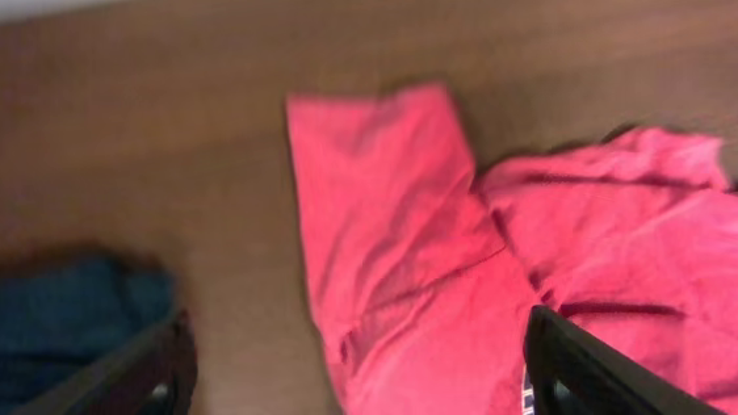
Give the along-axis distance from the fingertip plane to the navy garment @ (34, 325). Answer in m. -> 0.154 metres.
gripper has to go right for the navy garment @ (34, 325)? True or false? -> False.
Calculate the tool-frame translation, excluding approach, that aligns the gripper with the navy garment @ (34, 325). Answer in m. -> Left: 0.236 metres, then down: 0.155 metres.
